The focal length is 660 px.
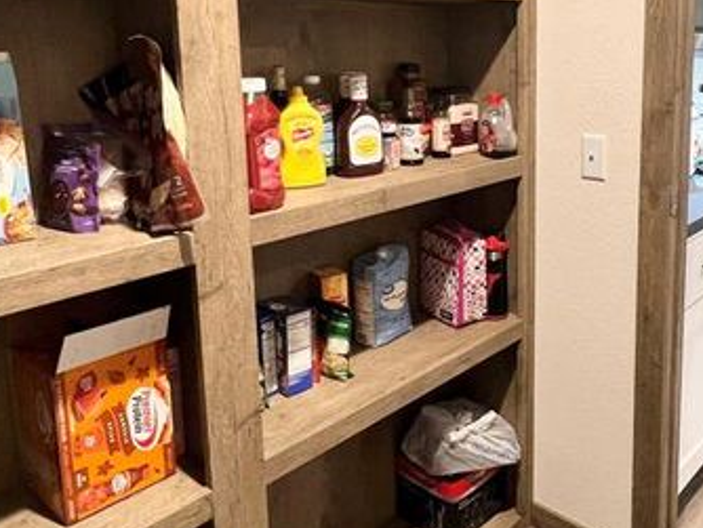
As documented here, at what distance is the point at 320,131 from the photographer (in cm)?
142

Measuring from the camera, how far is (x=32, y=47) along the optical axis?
1184mm

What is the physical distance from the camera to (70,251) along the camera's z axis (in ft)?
3.44

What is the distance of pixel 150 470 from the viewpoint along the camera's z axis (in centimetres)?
127

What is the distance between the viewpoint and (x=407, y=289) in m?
1.76

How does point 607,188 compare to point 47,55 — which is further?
point 607,188

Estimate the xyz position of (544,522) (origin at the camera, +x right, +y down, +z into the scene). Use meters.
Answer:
(0.59, 0.74, 2.02)

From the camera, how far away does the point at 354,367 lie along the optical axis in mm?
1652

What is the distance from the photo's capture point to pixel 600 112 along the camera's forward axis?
1.53 metres

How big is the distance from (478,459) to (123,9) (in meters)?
1.39

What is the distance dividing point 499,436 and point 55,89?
53.8 inches

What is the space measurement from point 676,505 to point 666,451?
0.73 ft

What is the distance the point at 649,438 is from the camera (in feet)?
5.50

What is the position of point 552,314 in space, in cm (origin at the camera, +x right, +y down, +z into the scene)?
(58, 13, 181)

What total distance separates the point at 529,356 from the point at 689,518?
0.75 m

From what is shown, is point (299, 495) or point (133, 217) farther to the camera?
point (299, 495)

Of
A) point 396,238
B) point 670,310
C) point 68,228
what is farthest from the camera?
point 396,238

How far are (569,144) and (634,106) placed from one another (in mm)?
215

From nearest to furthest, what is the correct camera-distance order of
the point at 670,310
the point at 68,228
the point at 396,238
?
the point at 68,228, the point at 670,310, the point at 396,238

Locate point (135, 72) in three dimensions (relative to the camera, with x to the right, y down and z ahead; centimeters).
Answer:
(-35, -33, 115)

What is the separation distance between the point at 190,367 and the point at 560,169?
102 centimetres

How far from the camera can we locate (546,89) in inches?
64.2
